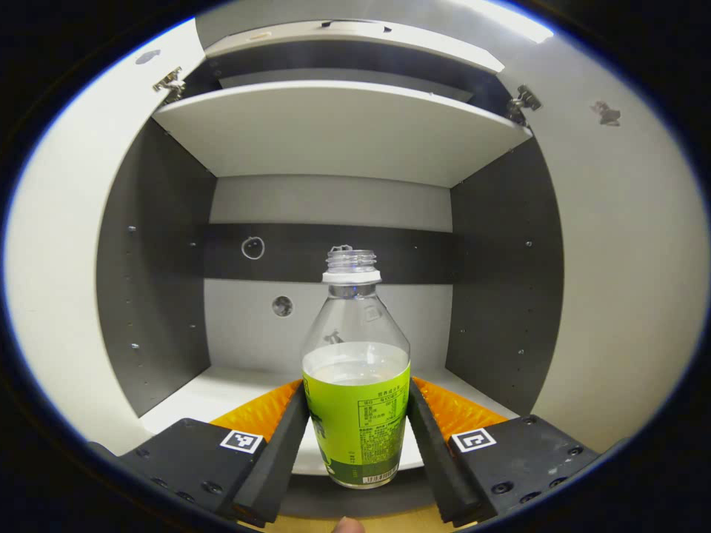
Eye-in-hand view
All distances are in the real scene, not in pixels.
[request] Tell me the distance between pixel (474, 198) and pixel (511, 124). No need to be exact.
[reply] ~0.19 m
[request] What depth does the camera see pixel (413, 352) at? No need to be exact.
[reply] ~0.44 m
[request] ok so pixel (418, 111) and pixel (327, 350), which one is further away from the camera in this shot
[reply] pixel (418, 111)
